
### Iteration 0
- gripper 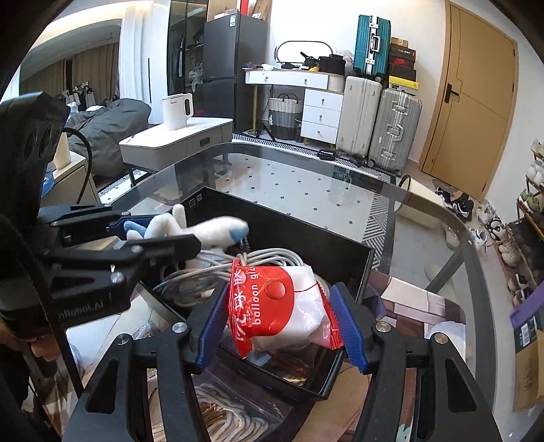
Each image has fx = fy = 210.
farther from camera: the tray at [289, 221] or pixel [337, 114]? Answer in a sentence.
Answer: Of the tray at [289, 221] and pixel [337, 114], the one with the larger depth is pixel [337, 114].
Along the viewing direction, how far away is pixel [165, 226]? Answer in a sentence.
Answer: From where the picture was taken, pixel [165, 226] is about 5.5 inches away.
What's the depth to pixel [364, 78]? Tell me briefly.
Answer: The depth of pixel [364, 78] is 48.0 inches.

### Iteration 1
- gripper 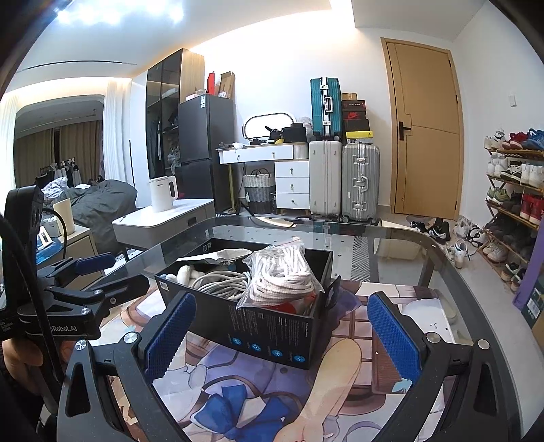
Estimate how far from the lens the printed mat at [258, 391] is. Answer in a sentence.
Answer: In this image, the depth of the printed mat at [258, 391] is roughly 5.9 inches.
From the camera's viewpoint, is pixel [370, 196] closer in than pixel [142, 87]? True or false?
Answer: True
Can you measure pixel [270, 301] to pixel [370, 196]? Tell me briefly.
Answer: Pixel [270, 301] and pixel [370, 196] are 71.3 inches apart.
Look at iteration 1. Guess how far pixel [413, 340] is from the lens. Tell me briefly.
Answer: Pixel [413, 340] lies at roughly 2.4 inches from the camera.
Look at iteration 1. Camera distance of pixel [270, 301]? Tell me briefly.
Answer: Along the camera's viewing axis, pixel [270, 301] is 6.3 inches out.
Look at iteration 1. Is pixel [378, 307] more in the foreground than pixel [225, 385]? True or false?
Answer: True
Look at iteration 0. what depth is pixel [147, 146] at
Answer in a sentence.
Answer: The distance from the camera to pixel [147, 146] comes out to 32.2 inches.
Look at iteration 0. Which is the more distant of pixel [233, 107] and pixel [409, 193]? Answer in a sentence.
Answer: Of pixel [233, 107] and pixel [409, 193], the one with the larger depth is pixel [233, 107].
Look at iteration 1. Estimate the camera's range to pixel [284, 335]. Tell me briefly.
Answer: The camera sees pixel [284, 335] at a depth of 6.3 inches.
